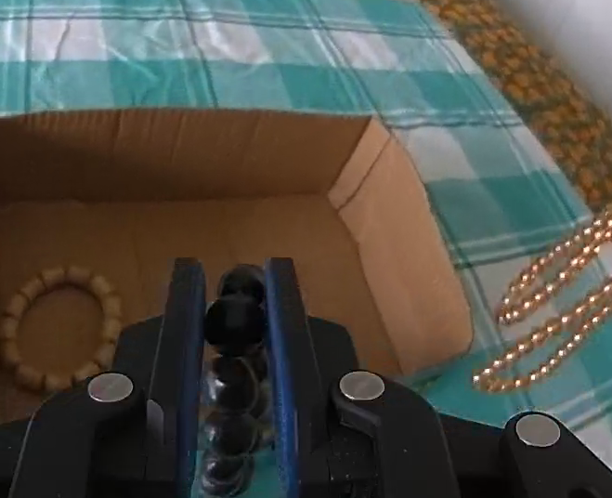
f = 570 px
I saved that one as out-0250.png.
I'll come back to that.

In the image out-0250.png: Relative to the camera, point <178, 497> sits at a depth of 7 cm.
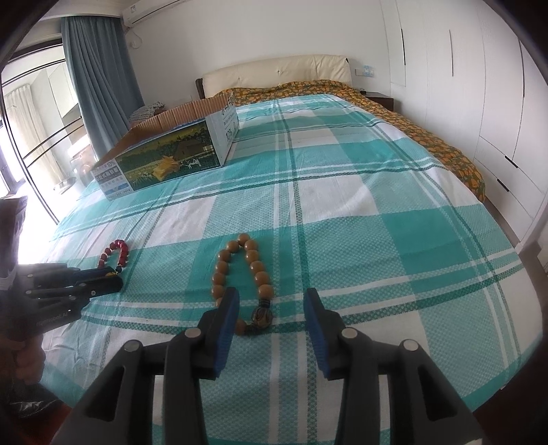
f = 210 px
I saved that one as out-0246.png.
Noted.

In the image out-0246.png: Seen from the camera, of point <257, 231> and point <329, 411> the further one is point <257, 231>.
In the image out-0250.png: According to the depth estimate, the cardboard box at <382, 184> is 44 cm from the camera.
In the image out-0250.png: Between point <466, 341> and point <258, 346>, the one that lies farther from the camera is point <466, 341>.
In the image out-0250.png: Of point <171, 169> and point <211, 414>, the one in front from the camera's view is point <211, 414>.
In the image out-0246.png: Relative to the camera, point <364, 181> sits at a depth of 22 cm.
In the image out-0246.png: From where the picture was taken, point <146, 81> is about 176 cm away.
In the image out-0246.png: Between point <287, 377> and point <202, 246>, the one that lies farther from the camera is point <202, 246>.
